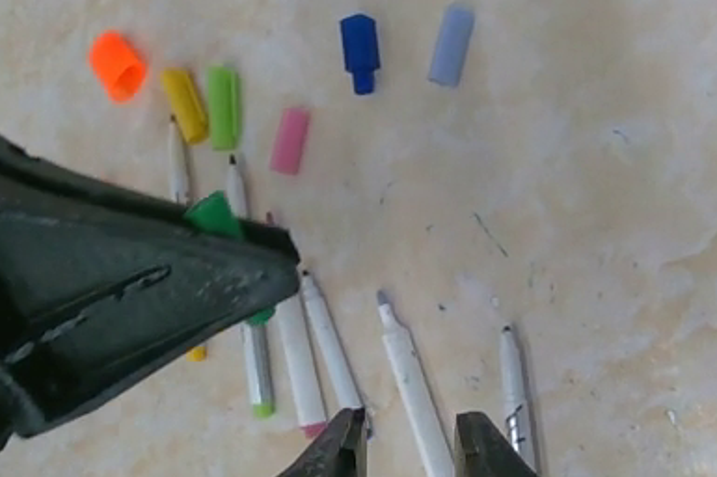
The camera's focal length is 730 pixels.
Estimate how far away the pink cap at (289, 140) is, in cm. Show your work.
Actual size ≈ 3.2 cm
Edges: (283, 174), (296, 108)
Size in pixels = √((296 - 283)² + (174 - 108)²) = 67 px
Depth = focal length × actual size / size in pixels = 730 × 3.2 / 67 = 34.9 cm
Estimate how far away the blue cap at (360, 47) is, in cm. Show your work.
Actual size ≈ 3.4 cm
Edges: (356, 16), (366, 93)
Size in pixels = √((366 - 356)² + (93 - 16)²) = 78 px
Depth = focal length × actual size / size in pixels = 730 × 3.4 / 78 = 31.8 cm
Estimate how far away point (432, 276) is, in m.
0.324
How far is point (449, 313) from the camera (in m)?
0.321
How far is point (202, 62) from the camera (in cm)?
38.4
